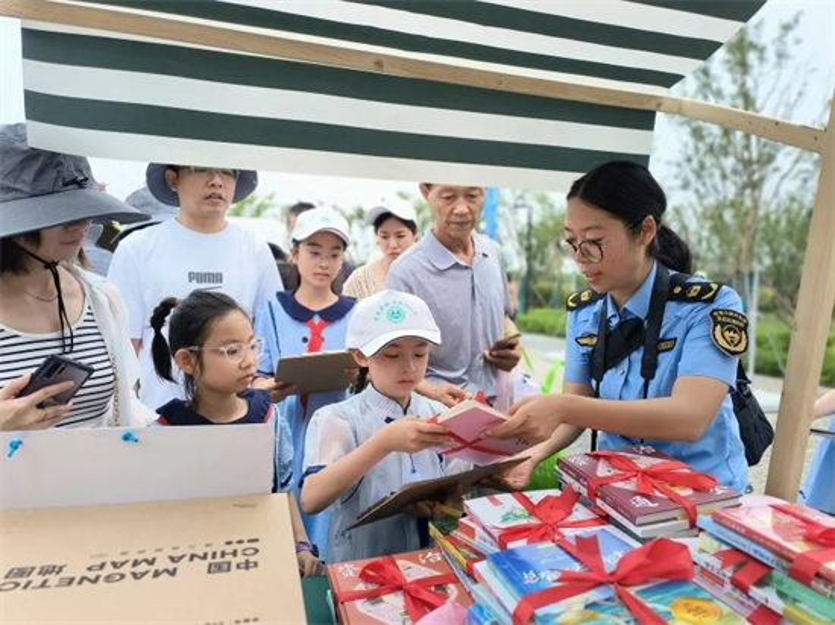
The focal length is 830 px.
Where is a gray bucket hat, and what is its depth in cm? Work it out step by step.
Position in the image: (173, 197)
Endpoints: (146, 182), (257, 185)
Size in the image = √((257 − 146)² + (185 − 182)²) = 111 px
Real size ≈ 29.7 cm
Depth = focal length × real size / size in the image = 830 × 29.7 / 111 = 222.1 cm
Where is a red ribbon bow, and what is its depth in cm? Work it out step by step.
Position in the image: (655, 480)
Endpoints: (592, 455), (712, 487)
Size in the image = √((712 − 592)² + (487 − 455)²) = 124 px
Real size ≈ 18.3 cm
Depth = focal length × real size / size in the image = 830 × 18.3 / 124 = 122.5 cm
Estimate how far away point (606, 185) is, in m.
1.483
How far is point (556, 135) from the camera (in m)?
1.666
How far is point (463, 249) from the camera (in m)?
2.243
